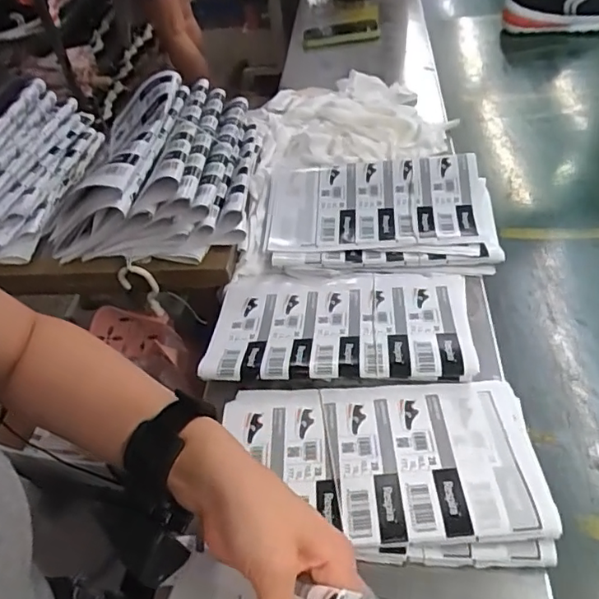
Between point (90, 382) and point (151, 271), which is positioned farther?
point (151, 271)

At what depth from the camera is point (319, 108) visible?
79.7 cm

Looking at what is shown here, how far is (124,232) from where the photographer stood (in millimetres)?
597

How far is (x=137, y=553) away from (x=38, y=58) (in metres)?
1.94

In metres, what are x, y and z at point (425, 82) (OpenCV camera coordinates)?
(0.227, -0.389, 0.992)

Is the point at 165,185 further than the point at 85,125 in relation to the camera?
No

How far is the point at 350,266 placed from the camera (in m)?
0.59

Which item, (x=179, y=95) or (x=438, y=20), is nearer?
(x=179, y=95)

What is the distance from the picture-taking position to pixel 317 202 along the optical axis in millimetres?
652

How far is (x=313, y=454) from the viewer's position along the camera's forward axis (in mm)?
437

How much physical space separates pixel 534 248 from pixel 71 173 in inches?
23.33

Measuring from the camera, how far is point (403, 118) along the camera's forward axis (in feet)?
2.52

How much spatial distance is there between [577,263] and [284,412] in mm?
361

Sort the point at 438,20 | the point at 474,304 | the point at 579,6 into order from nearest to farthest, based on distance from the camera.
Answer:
the point at 474,304 → the point at 579,6 → the point at 438,20

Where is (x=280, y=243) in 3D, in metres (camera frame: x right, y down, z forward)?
(-0.020, -0.060, 0.592)

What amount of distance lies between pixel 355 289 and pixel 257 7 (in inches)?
88.86

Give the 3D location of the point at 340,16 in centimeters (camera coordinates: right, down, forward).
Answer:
(9.0, -62.2, 121.6)

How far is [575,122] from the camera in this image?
81.1 cm

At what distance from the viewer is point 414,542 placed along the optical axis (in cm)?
36.9

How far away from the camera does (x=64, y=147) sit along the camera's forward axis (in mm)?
739

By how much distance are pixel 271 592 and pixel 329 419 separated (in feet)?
0.65

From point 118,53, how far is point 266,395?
1982 mm

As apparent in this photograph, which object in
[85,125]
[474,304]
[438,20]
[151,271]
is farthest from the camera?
[438,20]
